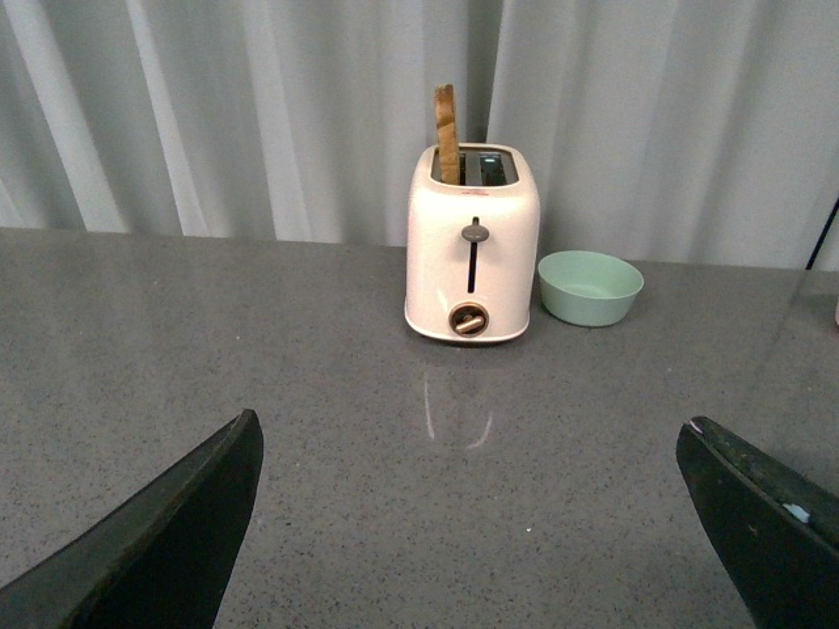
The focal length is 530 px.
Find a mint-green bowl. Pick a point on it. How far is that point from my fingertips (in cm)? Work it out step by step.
Where the fingertips would meet: at (465, 432), depth ≈ 10.2 cm
Mint-green bowl: at (586, 278), depth ≈ 66.9 cm
Forward = object depth − fingertip depth = 66.9 − 10.2 = 56.7 cm
Right of the fingertips ≈ 20.5 cm
Down from the fingertips ≈ -7.7 cm
Distance = √(forward² + right² + down²) = √(56.7² + 20.5² + (-7.7)²) = 60.8 cm
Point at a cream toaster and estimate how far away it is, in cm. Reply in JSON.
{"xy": [473, 229], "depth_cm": 46.1}
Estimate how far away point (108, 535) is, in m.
0.067
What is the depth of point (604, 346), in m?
0.563
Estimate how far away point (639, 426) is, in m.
0.458
